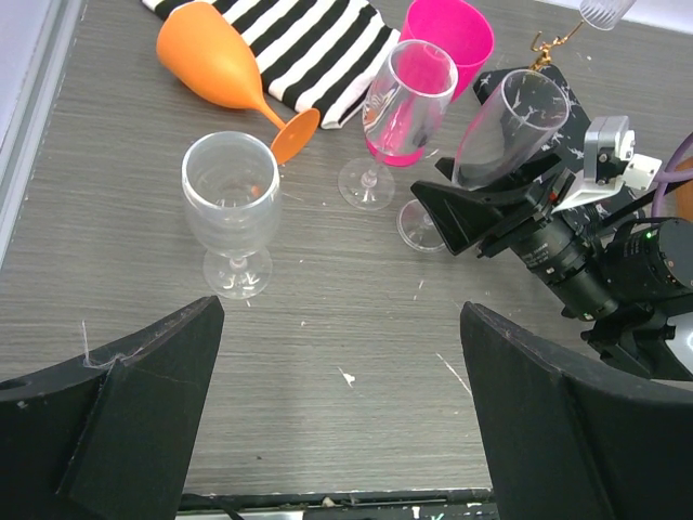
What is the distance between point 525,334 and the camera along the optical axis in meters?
0.110

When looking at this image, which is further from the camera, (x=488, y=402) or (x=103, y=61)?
(x=103, y=61)

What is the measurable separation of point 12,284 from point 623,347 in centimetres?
54.0

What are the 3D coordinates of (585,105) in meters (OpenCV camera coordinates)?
(0.350, -0.229, 0.617)

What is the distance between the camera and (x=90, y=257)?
0.398 m

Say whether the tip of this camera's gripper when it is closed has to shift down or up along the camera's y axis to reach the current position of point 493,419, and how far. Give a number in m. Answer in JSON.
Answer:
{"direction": "down", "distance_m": 0.027}

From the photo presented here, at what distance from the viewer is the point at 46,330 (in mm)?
368

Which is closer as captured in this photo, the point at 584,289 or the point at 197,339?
the point at 197,339

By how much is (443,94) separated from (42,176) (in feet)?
1.277

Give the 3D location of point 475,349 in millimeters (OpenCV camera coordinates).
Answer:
(40, 27, 133)

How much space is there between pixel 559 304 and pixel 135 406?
49.3cm

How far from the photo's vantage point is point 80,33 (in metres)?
0.482

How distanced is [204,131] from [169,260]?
15.6cm

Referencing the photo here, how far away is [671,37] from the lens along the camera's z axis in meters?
0.724

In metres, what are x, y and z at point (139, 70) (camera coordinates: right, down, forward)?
(-0.238, -0.218, 0.480)

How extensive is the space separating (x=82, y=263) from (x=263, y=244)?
0.207 metres

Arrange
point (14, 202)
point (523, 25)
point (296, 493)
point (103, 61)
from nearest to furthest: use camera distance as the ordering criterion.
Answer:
1. point (296, 493)
2. point (14, 202)
3. point (103, 61)
4. point (523, 25)

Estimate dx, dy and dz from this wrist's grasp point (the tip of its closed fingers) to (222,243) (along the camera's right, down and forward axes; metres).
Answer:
(-0.081, -0.029, 0.134)

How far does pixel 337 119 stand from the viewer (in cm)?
49.1

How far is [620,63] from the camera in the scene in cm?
67.1

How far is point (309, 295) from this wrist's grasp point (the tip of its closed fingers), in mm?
283

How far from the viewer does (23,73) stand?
0.460 metres

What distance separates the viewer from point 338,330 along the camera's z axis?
422mm

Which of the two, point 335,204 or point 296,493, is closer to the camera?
point 296,493

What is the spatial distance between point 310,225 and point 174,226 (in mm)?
137

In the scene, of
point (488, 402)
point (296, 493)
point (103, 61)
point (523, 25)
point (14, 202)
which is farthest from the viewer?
point (523, 25)

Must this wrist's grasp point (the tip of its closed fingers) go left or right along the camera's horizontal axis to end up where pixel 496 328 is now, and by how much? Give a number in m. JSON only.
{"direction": "right", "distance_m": 0.043}
